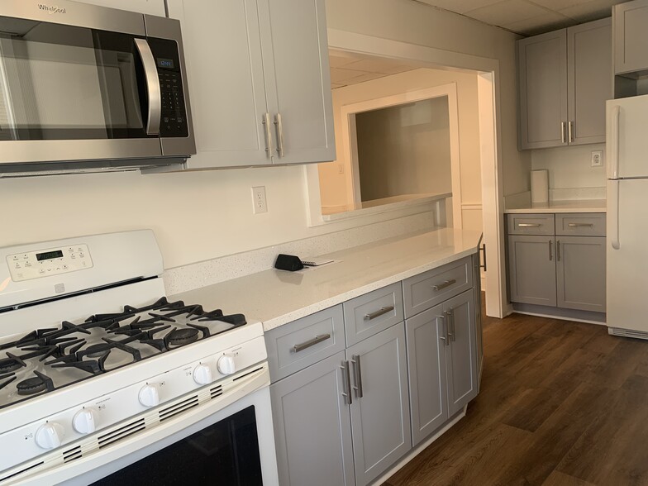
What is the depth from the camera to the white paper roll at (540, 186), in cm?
435.9
